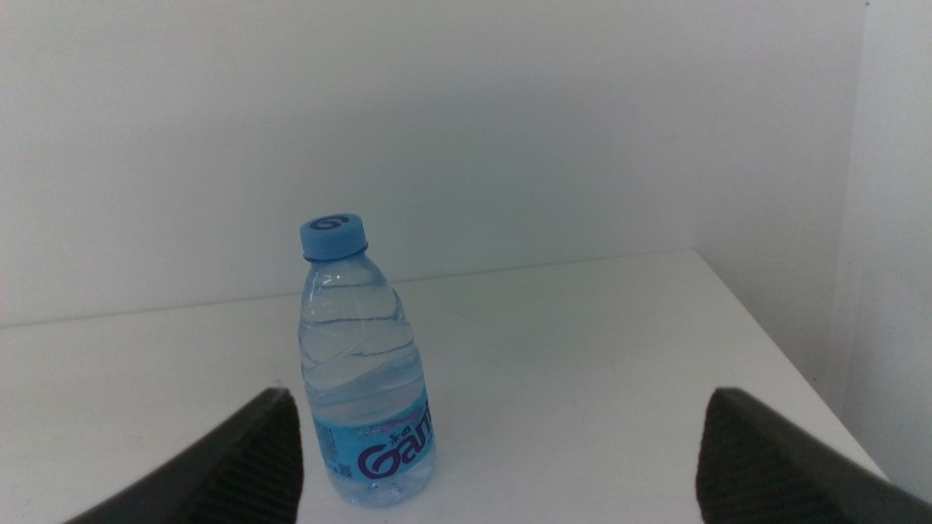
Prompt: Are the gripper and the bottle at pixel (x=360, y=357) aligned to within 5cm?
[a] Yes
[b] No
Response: b

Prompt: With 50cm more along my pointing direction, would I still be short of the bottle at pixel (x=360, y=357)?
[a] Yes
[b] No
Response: b

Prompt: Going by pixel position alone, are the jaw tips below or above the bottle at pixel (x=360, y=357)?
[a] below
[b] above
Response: a

